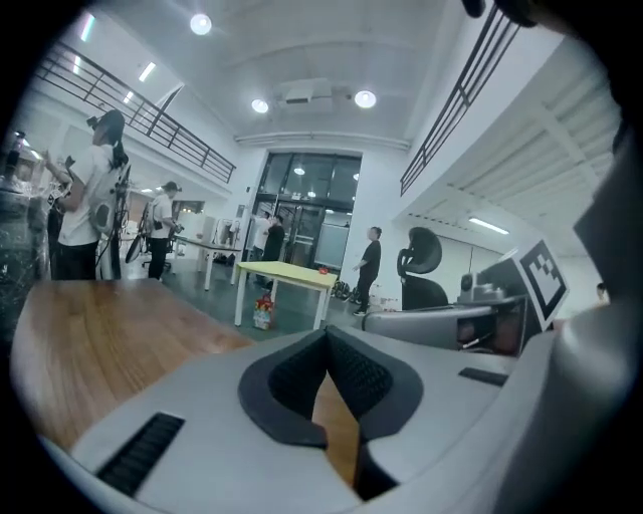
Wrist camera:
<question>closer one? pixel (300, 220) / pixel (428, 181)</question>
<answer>pixel (428, 181)</answer>
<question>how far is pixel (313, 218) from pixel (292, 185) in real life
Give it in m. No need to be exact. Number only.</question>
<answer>1.5</answer>
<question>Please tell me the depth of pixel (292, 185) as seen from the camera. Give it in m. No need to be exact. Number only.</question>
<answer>4.9</answer>
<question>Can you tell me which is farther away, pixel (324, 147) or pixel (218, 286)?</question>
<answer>pixel (324, 147)</answer>
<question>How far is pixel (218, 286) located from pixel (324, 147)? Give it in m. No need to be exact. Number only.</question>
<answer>5.0</answer>
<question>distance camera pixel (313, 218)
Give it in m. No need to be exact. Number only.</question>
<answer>4.7</answer>
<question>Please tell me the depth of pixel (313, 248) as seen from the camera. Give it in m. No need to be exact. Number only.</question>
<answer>4.7</answer>
